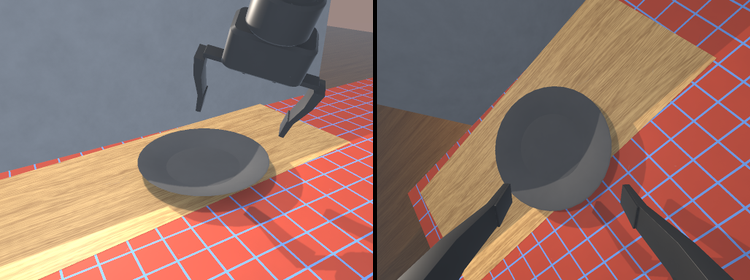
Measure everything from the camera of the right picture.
- the plate at [553, 148] distance to camera (millimeters): 272
- the surface at [711, 250] distance to camera (millimeters): 199
- the surface at [746, 140] distance to camera (millimeters): 200
